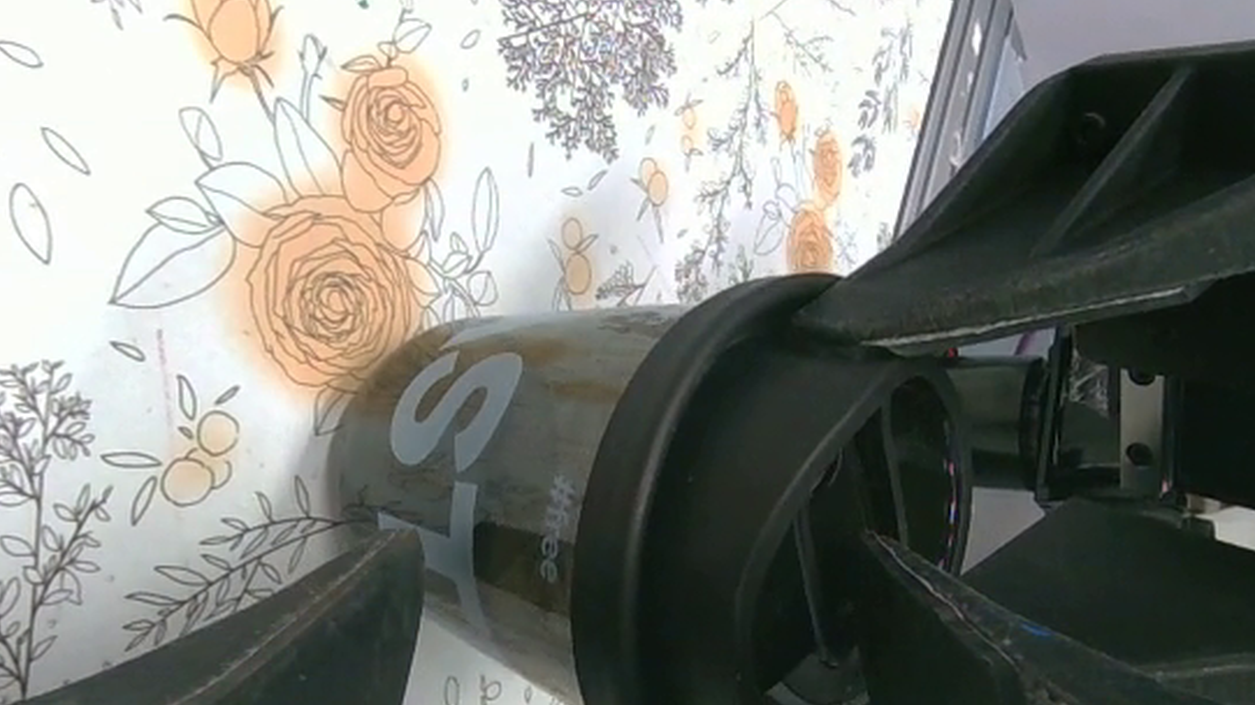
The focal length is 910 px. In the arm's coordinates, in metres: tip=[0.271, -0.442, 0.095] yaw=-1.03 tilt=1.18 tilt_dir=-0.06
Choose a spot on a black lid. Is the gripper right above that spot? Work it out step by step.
Black lid: pixel (762, 441)
Where the gripper would land: (634, 554)
Error right in the image ≈ -0.011 m, after correcting for the viewing angle (in raw pixels, the point is right of the landing spot)
Error up in the image ≈ 0.019 m
Image right, in the arm's axes = (cos(yaw), sin(yaw)) = (cos(-1.03), sin(-1.03)) = (0.515, -0.857)
Image up, in the arm's axes = (-sin(yaw), cos(yaw)) = (0.857, 0.515)
Move = error right * image right + error up * image up = -0.011 * (0.515, -0.857) + 0.019 * (0.857, 0.515) = (0.011, 0.019) m
Target = tip + move = (0.271, -0.442) + (0.011, 0.019) = (0.282, -0.423) m
Distance to move = sqrt(0.011^2 + 0.019^2) = 0.022 m
Lined up (within 0.02 m)? 0.022 >= 0.02, so no
